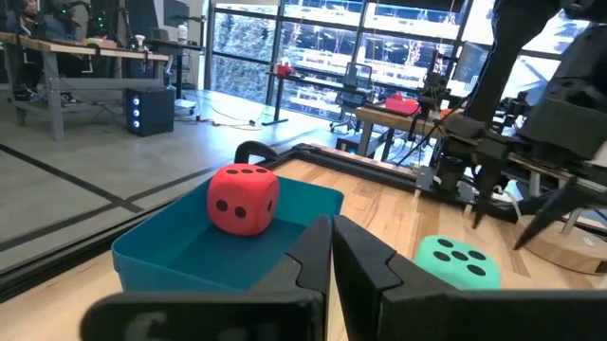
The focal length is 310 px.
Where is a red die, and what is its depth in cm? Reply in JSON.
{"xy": [244, 198], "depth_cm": 39.7}
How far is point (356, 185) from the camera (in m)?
0.689
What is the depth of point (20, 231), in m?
1.603
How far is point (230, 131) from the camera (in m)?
4.141
